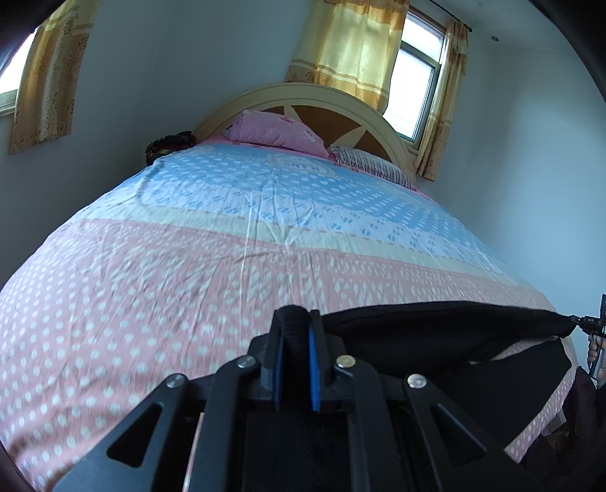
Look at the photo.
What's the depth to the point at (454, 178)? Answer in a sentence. The depth of the point at (454, 178) is 1.90 meters.
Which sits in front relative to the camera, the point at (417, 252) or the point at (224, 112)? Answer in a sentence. Of the point at (417, 252) and the point at (224, 112), the camera is closer to the point at (417, 252).
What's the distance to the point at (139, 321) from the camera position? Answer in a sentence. The camera sees the point at (139, 321) at a depth of 0.18 meters.
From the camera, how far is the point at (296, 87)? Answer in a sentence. The distance from the camera to the point at (296, 87) is 1.38 meters.
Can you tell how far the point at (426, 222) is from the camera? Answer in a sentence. The distance from the camera to the point at (426, 222) is 0.78 meters.
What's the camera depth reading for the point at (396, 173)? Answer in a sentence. The distance from the camera to the point at (396, 173) is 1.50 meters.
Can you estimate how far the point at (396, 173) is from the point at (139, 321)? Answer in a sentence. The direct distance between the point at (139, 321) and the point at (396, 173) works out to 1.73 meters.
